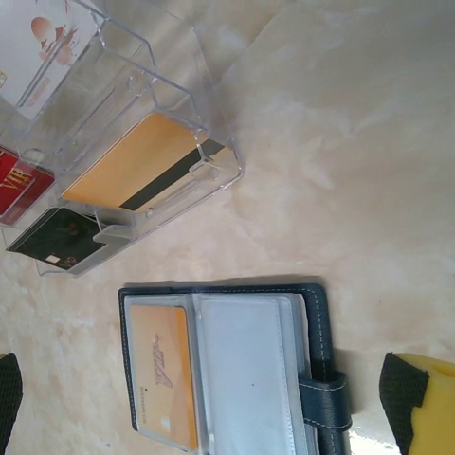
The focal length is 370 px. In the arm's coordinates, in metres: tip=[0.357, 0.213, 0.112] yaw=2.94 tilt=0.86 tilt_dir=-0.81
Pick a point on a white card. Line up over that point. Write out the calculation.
White card: pixel (20, 43)
Going straight down, the gripper lands at: (355, 309)
Error right in the image ≈ -0.132 m
Error up in the image ≈ 0.131 m
Image right, in the arm's axes = (cos(yaw), sin(yaw)) = (cos(2.94), sin(2.94)) = (-0.980, 0.200)
Image up, in the arm's axes = (-sin(yaw), cos(yaw)) = (-0.200, -0.980)
Move = error right × image right + error up × image up = -0.132 × (-0.980, 0.200) + 0.131 × (-0.200, -0.980) = (0.103, -0.155) m
Target = tip + move = (0.357, 0.213) + (0.103, -0.155) = (0.460, 0.058) m
Distance to move = √(0.103² + (-0.155)²) = 0.186 m
Lined up already (within 0.02 m)? 0.186 ≥ 0.02, so no
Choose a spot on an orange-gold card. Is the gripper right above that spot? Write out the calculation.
Orange-gold card: pixel (134, 171)
Going straight down, the gripper lands at: (355, 309)
Error right in the image ≈ -0.109 m
Error up in the image ≈ 0.070 m
Image right, in the arm's axes = (cos(yaw), sin(yaw)) = (cos(2.94), sin(2.94)) = (-0.980, 0.200)
Image up, in the arm's axes = (-sin(yaw), cos(yaw)) = (-0.200, -0.980)
Move = error right × image right + error up × image up = -0.109 × (-0.980, 0.200) + 0.070 × (-0.200, -0.980) = (0.093, -0.090) m
Target = tip + move = (0.357, 0.213) + (0.093, -0.090) = (0.450, 0.123) m
Distance to move = √(0.093² + (-0.090)²) = 0.129 m
Lined up (within 0.02 m)? 0.129 ≥ 0.02, so no
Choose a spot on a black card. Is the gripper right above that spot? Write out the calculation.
Black card: pixel (58, 238)
Going straight down, the gripper lands at: (355, 309)
Error right in the image ≈ -0.197 m
Error up in the image ≈ 0.030 m
Image right, in the arm's axes = (cos(yaw), sin(yaw)) = (cos(2.94), sin(2.94)) = (-0.980, 0.200)
Image up, in the arm's axes = (-sin(yaw), cos(yaw)) = (-0.200, -0.980)
Move = error right × image right + error up × image up = -0.197 × (-0.980, 0.200) + 0.030 × (-0.200, -0.980) = (0.187, -0.069) m
Target = tip + move = (0.357, 0.213) + (0.187, -0.069) = (0.544, 0.144) m
Distance to move = √(0.187² + (-0.069)²) = 0.199 m
Lined up (within 0.02 m)? 0.199 ≥ 0.02, so no
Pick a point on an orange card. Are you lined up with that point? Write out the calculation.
Orange card: pixel (163, 371)
Going straight down, the gripper lands at: (355, 309)
Error right in the image ≈ -0.116 m
Error up in the image ≈ -0.053 m
Image right, in the arm's axes = (cos(yaw), sin(yaw)) = (cos(2.94), sin(2.94)) = (-0.980, 0.200)
Image up, in the arm's axes = (-sin(yaw), cos(yaw)) = (-0.200, -0.980)
Move = error right × image right + error up × image up = -0.116 × (-0.980, 0.200) + (-0.053) × (-0.200, -0.980) = (0.124, 0.029) m
Target = tip + move = (0.357, 0.213) + (0.124, 0.029) = (0.481, 0.242) m
Distance to move = √(0.124² + 0.029²) = 0.127 m
Lined up (within 0.02 m)? 0.127 ≥ 0.02, so no
